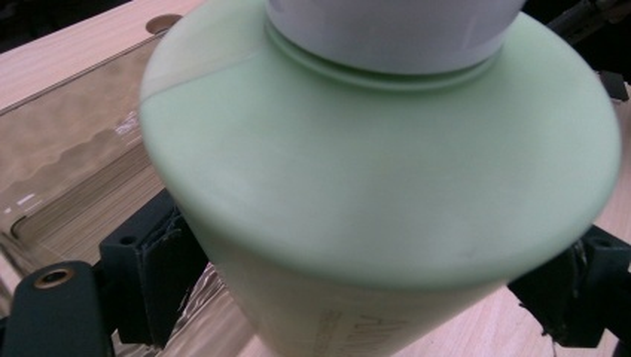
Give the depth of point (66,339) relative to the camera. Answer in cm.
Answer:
4.9 cm
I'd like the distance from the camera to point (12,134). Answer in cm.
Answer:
20.4 cm
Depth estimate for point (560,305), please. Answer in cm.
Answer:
6.8 cm
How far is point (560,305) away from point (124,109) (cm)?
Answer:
29.0 cm
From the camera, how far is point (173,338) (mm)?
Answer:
195 mm
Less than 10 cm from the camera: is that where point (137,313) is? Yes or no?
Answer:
yes
